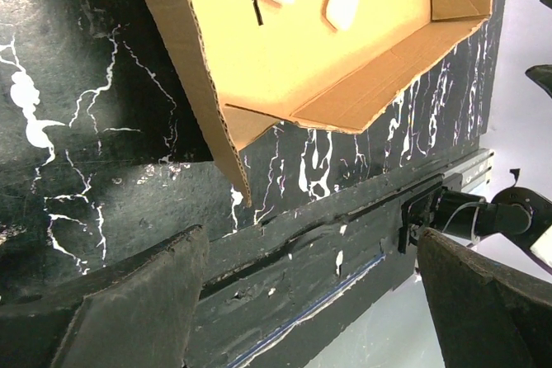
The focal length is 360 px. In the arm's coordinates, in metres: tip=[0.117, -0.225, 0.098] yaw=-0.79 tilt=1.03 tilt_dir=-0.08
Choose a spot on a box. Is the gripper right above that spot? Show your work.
Box: at (285, 69)
Going straight down, the gripper lands at: (191, 198)
Offset right in the image ≈ 0.075 m
Offset up in the image ≈ 0.072 m
Image right, in the arm's axes = (cos(yaw), sin(yaw)) = (cos(-0.79), sin(-0.79)) = (0.704, -0.710)
Image up, in the arm's axes = (-sin(yaw), cos(yaw)) = (0.710, 0.704)
Move = offset right * image right + offset up * image up = 0.075 * (0.704, -0.710) + 0.072 * (0.710, 0.704) = (0.104, -0.003) m
Goal = tip + move = (0.117, -0.225) + (0.104, -0.003) = (0.221, -0.228) m
Distance to move = sqrt(0.104^2 + (-0.003)^2) = 0.104 m
Lined up (within 0.02 m)? 0.104 >= 0.02, so no
